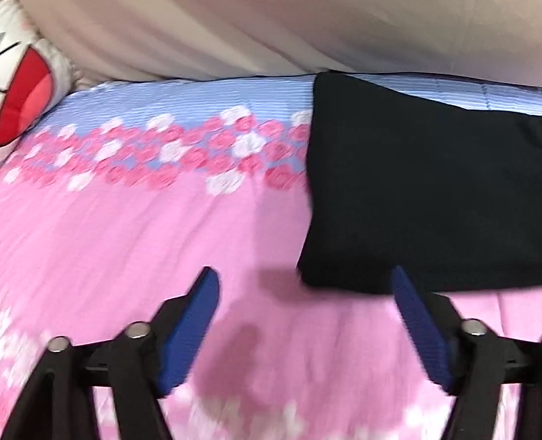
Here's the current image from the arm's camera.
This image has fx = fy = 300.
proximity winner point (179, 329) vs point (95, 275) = Point (179, 329).
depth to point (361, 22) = 0.26 m.
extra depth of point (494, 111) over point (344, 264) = 0.04 m.
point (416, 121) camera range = 0.25 m.
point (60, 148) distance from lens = 0.36 m.
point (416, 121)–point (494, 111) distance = 0.11 m.
